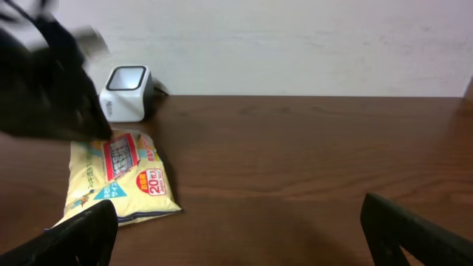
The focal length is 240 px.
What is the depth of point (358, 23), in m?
0.510
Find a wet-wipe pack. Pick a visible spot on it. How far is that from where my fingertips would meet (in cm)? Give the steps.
Where the fingertips would meet: pixel (233, 220), depth ≈ 9.5 cm
Wet-wipe pack: pixel (115, 166), depth ≈ 31.1 cm
Ahead = object depth - fingertip depth = 31.1 - 9.5 = 21.6 cm
Right of the fingertips ≈ -15.5 cm
Down from the fingertips ≈ 1.0 cm
Distance = √(ahead² + right² + down²) = √(21.6² + (-15.5)² + 1.0²) = 26.6 cm
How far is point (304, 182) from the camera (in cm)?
33.6
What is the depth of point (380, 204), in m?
0.084
